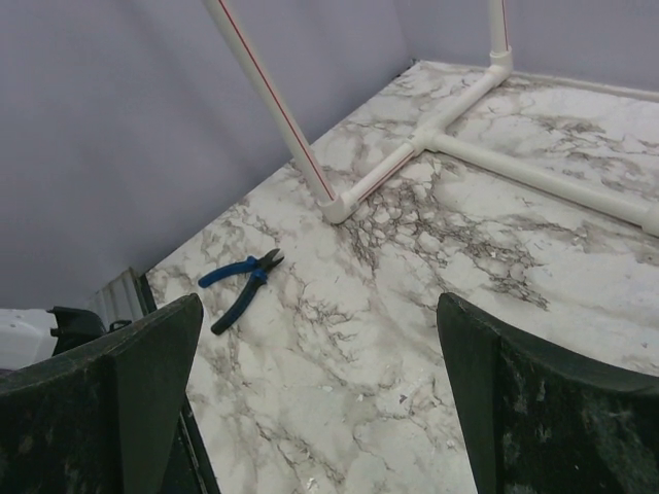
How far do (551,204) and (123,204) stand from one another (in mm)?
683

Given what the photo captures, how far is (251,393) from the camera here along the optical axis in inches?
19.08

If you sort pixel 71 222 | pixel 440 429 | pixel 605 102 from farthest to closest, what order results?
pixel 71 222
pixel 605 102
pixel 440 429

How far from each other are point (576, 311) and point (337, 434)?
0.875 ft

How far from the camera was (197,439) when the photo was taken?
0.476 metres

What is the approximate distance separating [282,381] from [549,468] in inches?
17.06

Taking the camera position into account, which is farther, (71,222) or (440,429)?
(71,222)

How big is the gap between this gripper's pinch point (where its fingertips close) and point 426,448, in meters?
0.287

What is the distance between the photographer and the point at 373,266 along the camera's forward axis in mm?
534

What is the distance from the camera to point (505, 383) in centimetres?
8.9

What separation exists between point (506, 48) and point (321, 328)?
53.1 centimetres

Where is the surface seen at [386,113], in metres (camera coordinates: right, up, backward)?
(0.102, 0.259, -0.765)

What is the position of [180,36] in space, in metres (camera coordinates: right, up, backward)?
(-0.247, 0.347, -0.649)

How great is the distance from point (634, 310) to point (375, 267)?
27.8cm

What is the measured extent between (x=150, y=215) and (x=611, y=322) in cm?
72.7

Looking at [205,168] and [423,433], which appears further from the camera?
[205,168]

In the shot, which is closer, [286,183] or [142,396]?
[142,396]

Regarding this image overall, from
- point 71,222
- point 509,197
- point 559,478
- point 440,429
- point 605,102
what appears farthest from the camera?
point 71,222

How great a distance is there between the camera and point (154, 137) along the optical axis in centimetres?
69.8

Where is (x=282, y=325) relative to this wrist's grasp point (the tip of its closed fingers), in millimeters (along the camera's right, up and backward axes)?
(-60, -80, -384)

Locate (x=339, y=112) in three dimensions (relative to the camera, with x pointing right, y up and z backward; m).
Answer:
(0.014, 0.295, -0.866)

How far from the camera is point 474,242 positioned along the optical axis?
1.616 feet

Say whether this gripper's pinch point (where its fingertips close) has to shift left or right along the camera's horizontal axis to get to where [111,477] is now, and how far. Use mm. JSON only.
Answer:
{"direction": "left", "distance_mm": 44}

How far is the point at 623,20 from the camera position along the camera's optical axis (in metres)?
0.509

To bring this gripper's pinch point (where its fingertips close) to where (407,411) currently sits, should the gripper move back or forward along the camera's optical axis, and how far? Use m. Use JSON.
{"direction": "forward", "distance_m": 0.247}

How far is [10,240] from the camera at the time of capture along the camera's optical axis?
2.153 feet

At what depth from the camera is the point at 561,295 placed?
406 mm
